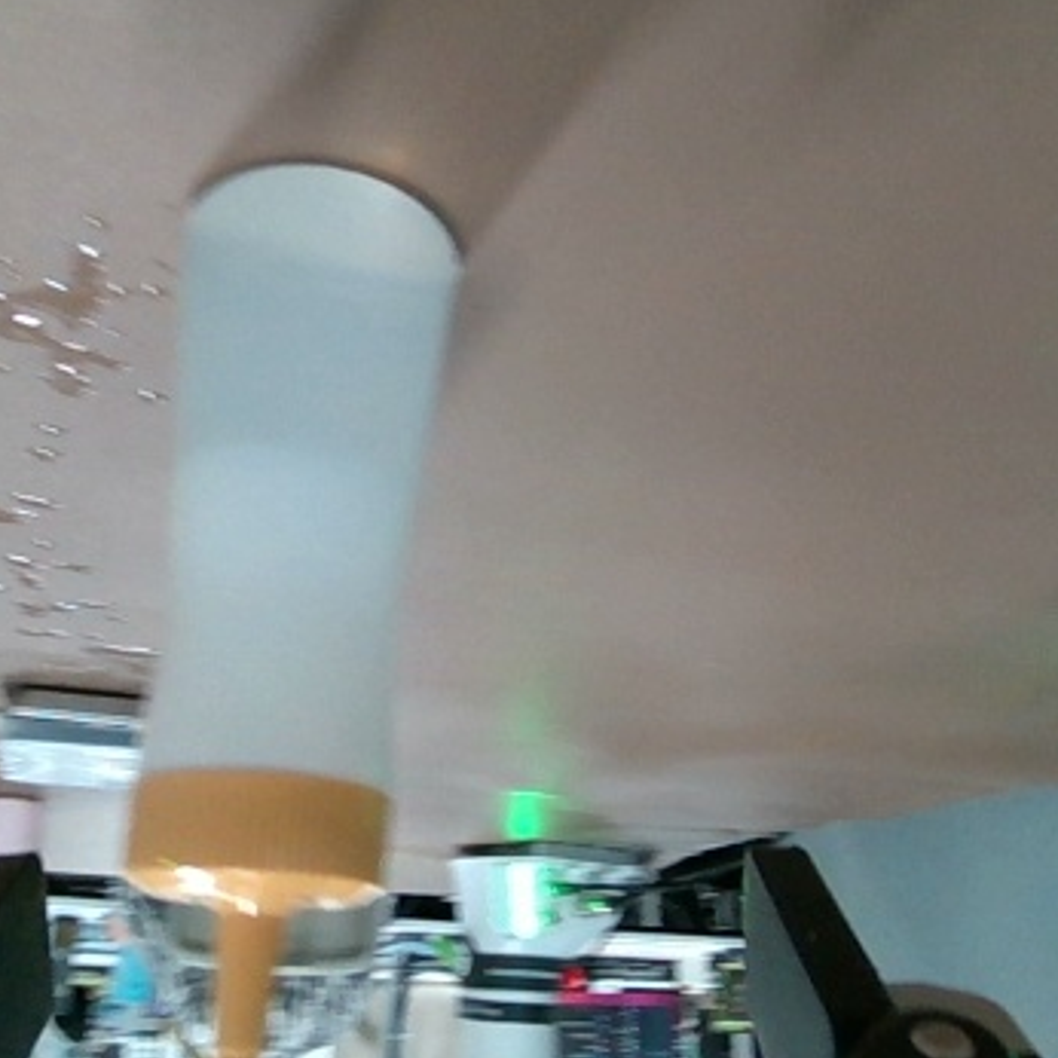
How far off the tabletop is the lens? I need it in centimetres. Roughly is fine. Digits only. 18
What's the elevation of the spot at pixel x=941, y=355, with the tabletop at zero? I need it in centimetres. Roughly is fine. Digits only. 0
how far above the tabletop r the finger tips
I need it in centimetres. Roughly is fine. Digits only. 16
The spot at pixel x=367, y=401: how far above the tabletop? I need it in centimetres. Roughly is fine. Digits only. 6
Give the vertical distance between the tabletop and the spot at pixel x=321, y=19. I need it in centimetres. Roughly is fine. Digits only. 0
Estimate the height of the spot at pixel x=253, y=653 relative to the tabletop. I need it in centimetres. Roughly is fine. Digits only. 11
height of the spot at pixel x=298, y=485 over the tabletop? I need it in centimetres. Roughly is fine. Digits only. 8
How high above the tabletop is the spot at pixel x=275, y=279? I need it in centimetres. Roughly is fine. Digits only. 3
